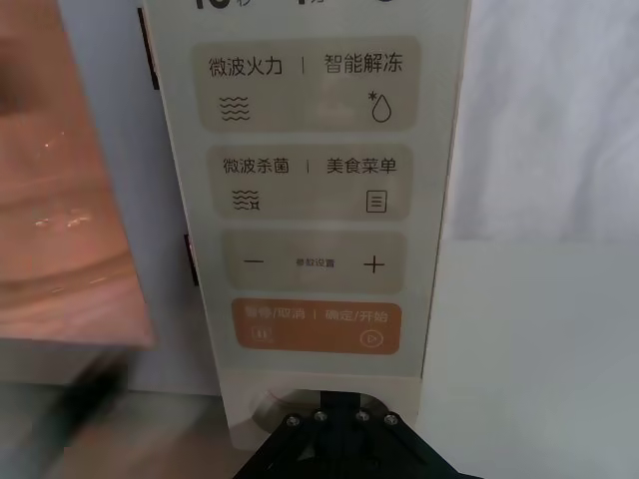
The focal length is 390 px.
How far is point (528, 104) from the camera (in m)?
0.382
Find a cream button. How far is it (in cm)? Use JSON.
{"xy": [269, 412], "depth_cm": 16.1}
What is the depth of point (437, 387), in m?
0.222
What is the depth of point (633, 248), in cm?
35.3
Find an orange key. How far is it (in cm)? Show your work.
Location: (315, 325)
Edges: (234, 323), (401, 329)
Span in the image = sqrt((401 - 234)**2 + (329 - 323)**2) = 167 px
True span ~ 5.8 cm
Depth = focal length * true span / span in the image = 390 * 5.8 / 167 = 13.5 cm
